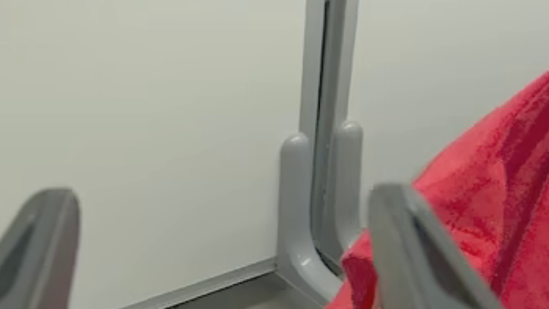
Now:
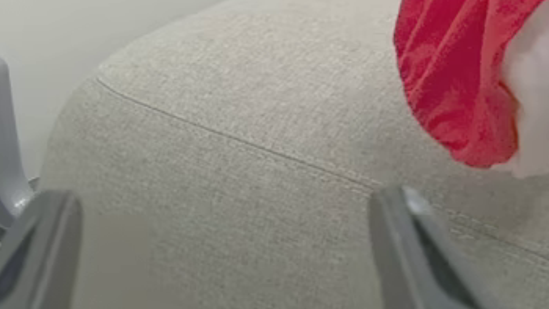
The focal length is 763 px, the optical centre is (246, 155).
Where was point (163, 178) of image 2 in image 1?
hidden
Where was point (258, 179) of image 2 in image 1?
out of view
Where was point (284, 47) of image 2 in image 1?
out of view
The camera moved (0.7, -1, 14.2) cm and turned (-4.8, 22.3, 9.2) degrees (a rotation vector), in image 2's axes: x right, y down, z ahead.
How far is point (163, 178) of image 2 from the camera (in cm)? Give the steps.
In image 1: hidden, so can't triangulate
Estimated depth ≈ 44.2 cm
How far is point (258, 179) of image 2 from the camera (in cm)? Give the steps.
In image 1: out of view, so can't triangulate
Estimated depth ≈ 41.1 cm
